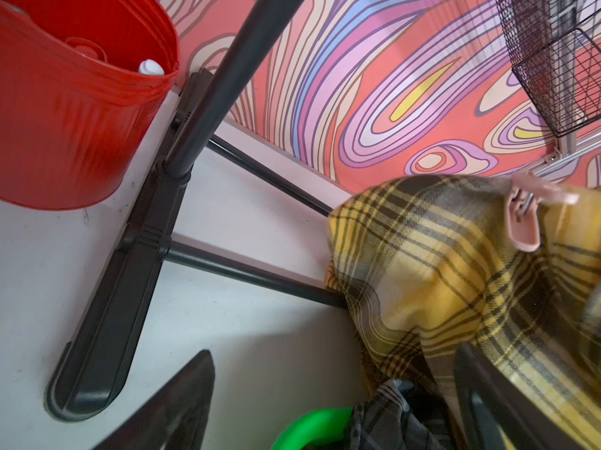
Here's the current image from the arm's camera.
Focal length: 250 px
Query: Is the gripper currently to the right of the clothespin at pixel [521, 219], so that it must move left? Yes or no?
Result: No.
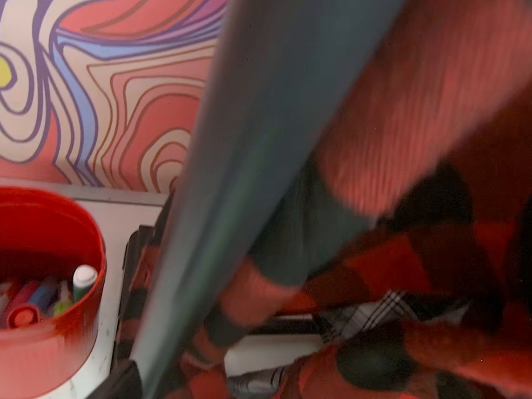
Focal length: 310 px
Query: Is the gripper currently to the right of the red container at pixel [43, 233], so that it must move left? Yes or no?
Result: Yes.
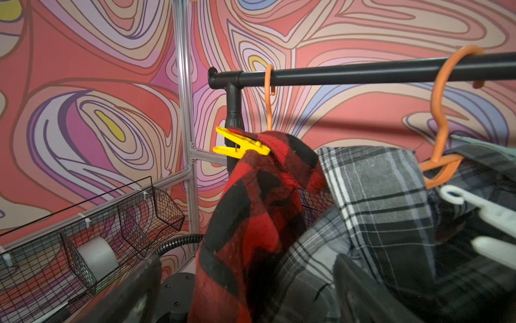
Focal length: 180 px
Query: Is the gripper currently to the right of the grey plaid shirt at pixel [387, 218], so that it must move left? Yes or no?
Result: No.
